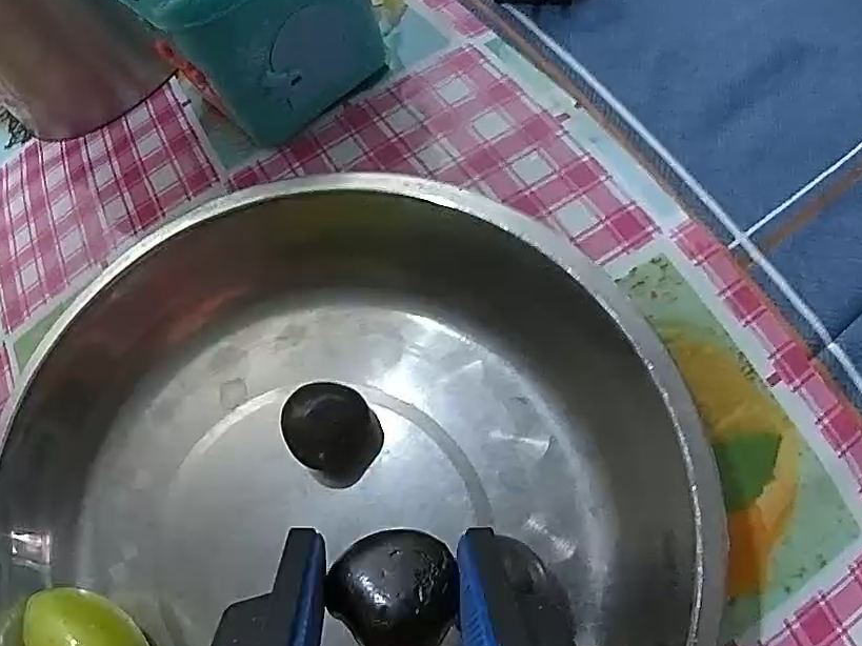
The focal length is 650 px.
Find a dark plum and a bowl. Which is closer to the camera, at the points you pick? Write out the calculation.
Dark plum: pixel (392, 596), depth ≈ 11.1 cm
Bowl: pixel (344, 196), depth ≈ 20.0 cm
Depths: 11.1 < 20.0
Answer: dark plum
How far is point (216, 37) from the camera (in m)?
0.194
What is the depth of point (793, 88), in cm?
21.0
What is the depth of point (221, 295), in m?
0.224
